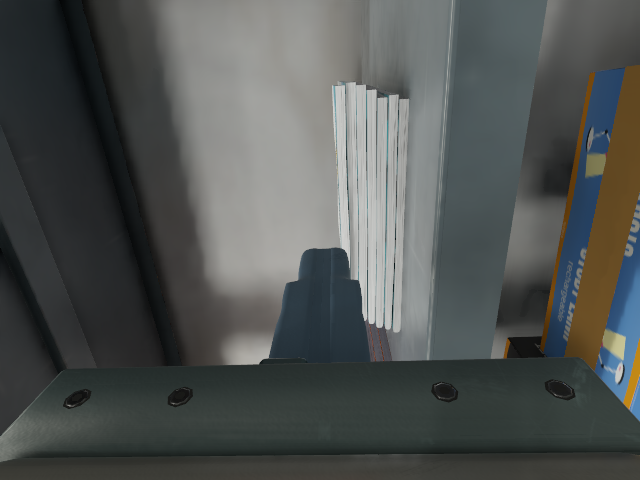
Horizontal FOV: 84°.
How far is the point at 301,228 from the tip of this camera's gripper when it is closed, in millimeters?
414

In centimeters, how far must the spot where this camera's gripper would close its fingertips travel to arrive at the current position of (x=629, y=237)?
23.0

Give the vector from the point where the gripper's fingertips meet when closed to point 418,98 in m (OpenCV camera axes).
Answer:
(0.044, -0.080, 0.006)

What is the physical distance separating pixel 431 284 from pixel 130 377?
12.7cm

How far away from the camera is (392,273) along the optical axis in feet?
0.767

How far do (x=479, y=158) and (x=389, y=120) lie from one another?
0.068 meters

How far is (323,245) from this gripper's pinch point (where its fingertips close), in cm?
42.2

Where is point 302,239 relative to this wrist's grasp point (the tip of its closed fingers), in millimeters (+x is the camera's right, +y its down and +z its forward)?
(-31, -13, 419)

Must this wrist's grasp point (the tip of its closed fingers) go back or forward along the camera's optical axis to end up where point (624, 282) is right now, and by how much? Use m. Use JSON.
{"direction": "forward", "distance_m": 0.091}

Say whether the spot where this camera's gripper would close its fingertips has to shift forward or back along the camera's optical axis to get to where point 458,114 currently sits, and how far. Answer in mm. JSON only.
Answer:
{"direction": "back", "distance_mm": 30}

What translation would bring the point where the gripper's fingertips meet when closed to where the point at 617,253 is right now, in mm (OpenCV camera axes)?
(214, -3, 95)

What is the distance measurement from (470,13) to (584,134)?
0.765ft

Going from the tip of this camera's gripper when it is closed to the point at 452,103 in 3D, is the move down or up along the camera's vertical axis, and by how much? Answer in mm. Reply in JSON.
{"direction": "up", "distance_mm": 63}

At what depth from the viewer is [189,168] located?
0.541 m

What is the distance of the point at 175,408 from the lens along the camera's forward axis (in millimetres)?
67

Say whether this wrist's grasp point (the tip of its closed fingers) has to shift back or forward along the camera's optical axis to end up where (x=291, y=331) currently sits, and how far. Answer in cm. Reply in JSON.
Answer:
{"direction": "back", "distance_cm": 5.8}

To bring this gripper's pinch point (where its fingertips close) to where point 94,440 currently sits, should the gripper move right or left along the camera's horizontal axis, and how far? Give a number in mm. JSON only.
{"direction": "left", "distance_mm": 41}

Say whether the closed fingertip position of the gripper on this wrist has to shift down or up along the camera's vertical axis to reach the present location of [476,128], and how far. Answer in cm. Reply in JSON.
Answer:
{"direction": "up", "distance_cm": 5.5}

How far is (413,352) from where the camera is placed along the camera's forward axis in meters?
0.210

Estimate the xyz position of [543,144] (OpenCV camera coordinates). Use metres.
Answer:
(0.322, -0.138, 0.513)
